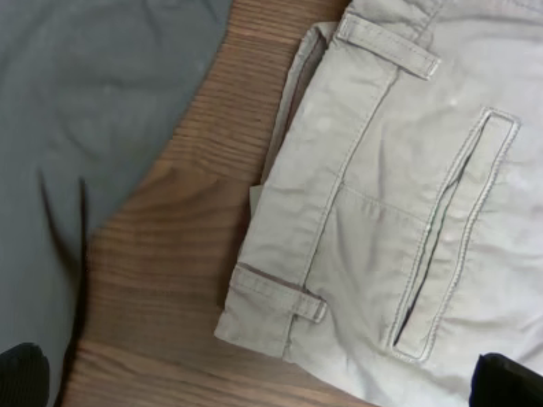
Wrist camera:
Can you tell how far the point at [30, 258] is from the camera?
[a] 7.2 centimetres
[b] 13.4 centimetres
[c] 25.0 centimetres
[c]
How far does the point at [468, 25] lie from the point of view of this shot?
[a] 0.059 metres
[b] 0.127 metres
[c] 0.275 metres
[c]
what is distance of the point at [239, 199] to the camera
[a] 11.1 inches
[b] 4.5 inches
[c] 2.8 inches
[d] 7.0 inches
[a]
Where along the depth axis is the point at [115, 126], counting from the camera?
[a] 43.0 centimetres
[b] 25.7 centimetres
[b]
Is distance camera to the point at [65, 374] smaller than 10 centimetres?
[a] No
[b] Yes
[a]
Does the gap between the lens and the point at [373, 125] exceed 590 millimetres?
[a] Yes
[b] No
[b]
